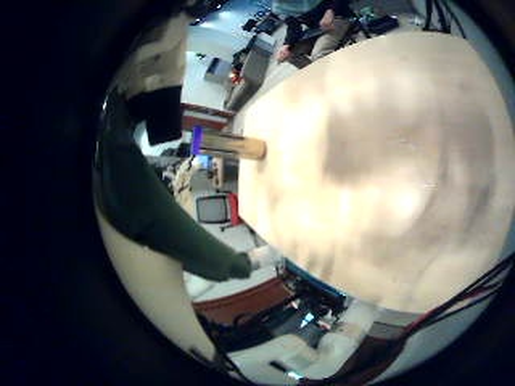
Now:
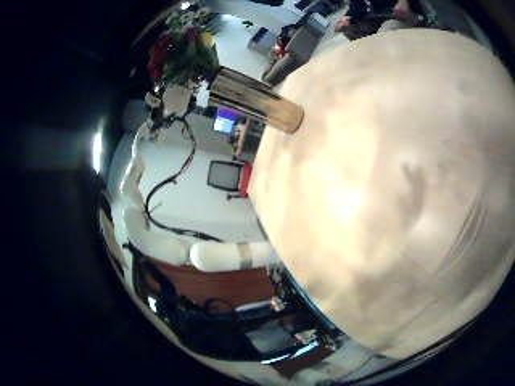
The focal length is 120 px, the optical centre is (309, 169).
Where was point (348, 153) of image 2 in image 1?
[295, 165]
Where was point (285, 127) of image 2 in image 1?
[255, 156]
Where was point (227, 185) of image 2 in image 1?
[217, 218]
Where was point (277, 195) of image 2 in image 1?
[263, 206]
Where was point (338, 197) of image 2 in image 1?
[297, 192]
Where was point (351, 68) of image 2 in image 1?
[288, 105]
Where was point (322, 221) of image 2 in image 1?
[293, 210]
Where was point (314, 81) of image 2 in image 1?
[268, 117]
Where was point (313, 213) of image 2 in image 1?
[287, 208]
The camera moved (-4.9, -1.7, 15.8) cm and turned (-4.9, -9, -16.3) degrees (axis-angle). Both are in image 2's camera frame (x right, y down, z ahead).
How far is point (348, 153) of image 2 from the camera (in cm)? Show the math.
Same point in image 1: (295, 165)
Lens distortion: small
Without the rotation = (295, 165) rotated by (4.9, 9, 16.3) degrees = (317, 154)
Parallax in x = 317 - 348 = -31 px
Pixels from centre = 317 - 309 = 8 px
Depth = (focal length * move right - pixels from centre * move ahead) / parallax = (120 * (-4.9) - 8 * 15.8) / (-31) = (-588 - 126.4) / (-31) = -714.4 / (-31) = 23.0 cm
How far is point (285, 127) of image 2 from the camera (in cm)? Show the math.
Same point in image 1: (255, 156)
Lens distortion: small
Without the rotation = (255, 156) rotated by (4.9, 9, 16.3) degrees = (282, 135)
Parallax in y = 135 - 127 = 8 px, too small to triangulate
Depth by eye: about 36.8 cm
